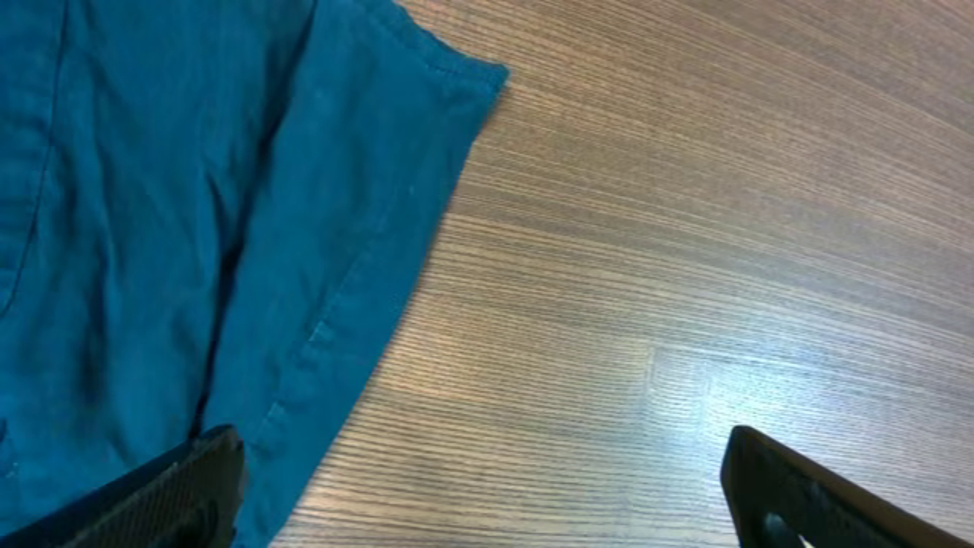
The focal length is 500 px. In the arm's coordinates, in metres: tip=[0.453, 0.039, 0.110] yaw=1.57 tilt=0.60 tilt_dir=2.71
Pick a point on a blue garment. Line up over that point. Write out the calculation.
Blue garment: pixel (238, 134)
Going straight down, the gripper lands at: (407, 375)
Gap right in the picture ≈ -0.066 m
Gap up in the picture ≈ 0.090 m
Picture right, in the arm's axes = (cos(yaw), sin(yaw)) = (cos(1.57), sin(1.57)) = (0.001, 1.000)
Picture up, in the arm's axes = (-sin(yaw), cos(yaw)) = (-1.000, 0.001)
Move = gap right · picture right + gap up · picture up = -0.066 · (0.001, 1.000) + 0.090 · (-1.000, 0.001) = (-0.090, -0.066) m
Goal = tip + move = (0.453, 0.039) + (-0.090, -0.066) = (0.363, -0.027) m
Length of the move = √((-0.090)² + (-0.066)²) = 0.112 m
Lined up before moving (within 0.02 m)? 0.112 ≥ 0.02, so no
